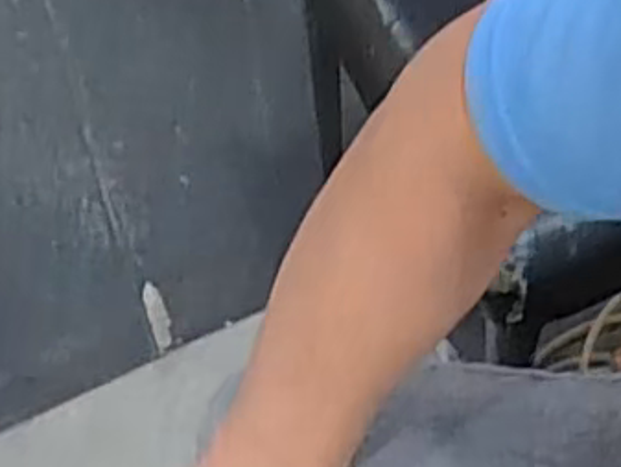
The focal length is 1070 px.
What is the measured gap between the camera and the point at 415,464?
538 millimetres

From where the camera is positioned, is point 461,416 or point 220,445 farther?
point 461,416

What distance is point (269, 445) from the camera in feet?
1.584

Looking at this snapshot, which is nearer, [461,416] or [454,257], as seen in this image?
[454,257]

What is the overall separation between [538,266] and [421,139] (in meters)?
0.279

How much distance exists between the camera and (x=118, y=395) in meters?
1.197

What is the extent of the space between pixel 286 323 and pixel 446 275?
7.1 centimetres

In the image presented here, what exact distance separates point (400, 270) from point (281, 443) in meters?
0.101

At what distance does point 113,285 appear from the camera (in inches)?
50.02

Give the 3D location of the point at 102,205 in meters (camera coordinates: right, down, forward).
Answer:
(-0.251, -0.034, 1.329)

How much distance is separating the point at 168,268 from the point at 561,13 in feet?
3.102

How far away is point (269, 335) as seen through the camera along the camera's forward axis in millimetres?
464

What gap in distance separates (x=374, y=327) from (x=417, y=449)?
113 mm

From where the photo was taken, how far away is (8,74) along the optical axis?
56.58 inches

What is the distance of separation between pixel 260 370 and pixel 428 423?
0.122 metres

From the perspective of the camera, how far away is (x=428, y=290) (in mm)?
453

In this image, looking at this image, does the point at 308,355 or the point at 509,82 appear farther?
the point at 308,355

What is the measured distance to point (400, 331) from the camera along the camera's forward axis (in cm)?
46.2

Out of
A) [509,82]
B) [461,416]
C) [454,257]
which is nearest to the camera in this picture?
[509,82]

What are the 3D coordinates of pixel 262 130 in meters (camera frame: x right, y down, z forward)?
(-0.061, -0.135, 1.400)

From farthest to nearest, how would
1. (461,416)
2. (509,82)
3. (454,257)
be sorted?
(461,416), (454,257), (509,82)

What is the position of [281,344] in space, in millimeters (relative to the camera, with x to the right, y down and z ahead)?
(-12, 47, 463)

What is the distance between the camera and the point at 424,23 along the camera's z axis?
2.700 feet
